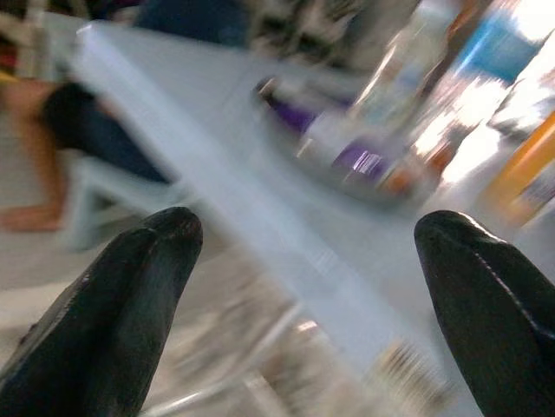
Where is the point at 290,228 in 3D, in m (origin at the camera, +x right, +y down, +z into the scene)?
(0.009, 0.015, 0.228)

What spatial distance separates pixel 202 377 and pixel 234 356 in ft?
0.331

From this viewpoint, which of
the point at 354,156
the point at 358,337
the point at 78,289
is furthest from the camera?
the point at 354,156

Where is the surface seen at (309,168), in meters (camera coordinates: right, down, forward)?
(0.025, -0.027, 0.271)

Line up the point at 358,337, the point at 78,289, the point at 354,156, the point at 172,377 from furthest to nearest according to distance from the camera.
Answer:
the point at 172,377
the point at 354,156
the point at 358,337
the point at 78,289

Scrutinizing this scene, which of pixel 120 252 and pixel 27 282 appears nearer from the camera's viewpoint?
pixel 120 252

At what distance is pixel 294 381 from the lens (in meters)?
0.872

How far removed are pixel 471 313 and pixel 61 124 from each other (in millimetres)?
988

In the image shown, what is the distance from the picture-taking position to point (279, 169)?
0.878 ft

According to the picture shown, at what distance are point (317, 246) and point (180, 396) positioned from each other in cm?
76.5

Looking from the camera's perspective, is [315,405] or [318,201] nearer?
[318,201]

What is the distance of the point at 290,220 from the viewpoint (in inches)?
9.10

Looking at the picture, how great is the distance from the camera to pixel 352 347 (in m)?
0.193

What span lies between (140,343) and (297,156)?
220 millimetres

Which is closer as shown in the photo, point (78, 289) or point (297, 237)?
point (78, 289)

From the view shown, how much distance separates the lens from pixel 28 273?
3.079 feet

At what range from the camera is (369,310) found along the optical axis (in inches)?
7.72

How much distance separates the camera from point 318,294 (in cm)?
21.2

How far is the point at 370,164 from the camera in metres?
0.271

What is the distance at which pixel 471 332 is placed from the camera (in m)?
0.074

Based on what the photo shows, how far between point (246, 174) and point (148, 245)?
0.183 meters

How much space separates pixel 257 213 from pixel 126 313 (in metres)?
0.184

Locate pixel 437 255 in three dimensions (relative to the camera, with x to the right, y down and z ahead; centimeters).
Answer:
(4.0, 1.3, 8.7)
